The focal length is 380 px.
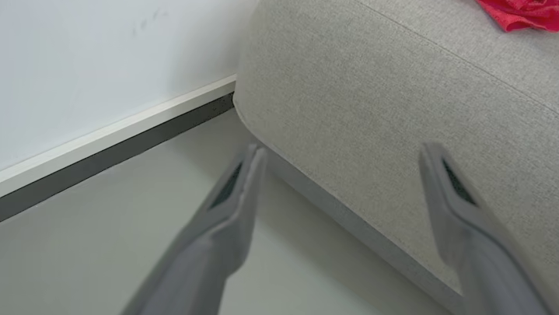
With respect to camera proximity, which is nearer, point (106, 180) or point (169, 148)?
point (106, 180)

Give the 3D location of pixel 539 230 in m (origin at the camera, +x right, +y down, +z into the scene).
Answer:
(0.233, 0.067, 0.315)

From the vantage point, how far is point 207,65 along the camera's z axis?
61.0 cm

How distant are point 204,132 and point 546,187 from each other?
1.679 ft

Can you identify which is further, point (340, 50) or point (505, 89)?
point (340, 50)

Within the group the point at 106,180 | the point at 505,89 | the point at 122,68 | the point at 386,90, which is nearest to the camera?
the point at 505,89

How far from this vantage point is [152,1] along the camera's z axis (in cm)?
46.3

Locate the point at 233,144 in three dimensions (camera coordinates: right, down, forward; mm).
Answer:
(-75, -23, 653)

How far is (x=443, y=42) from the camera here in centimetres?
33.8

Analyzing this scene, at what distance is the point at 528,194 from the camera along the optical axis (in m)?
0.311

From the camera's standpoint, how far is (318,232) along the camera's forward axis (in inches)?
22.12

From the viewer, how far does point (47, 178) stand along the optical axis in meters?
0.500

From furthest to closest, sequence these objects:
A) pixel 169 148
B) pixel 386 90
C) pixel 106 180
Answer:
1. pixel 169 148
2. pixel 106 180
3. pixel 386 90

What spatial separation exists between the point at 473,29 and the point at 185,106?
43.2cm

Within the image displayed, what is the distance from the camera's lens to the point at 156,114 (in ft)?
1.877

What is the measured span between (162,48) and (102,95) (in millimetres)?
96

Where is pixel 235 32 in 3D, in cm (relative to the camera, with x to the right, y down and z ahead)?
(-7.0, -20.1, 60.8)

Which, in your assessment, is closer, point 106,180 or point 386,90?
point 386,90

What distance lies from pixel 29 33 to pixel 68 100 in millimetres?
95

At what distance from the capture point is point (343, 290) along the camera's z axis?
50.3cm

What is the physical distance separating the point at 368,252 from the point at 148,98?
1.259 ft

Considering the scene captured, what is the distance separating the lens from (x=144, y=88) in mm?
541

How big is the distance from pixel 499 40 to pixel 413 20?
8.5 centimetres
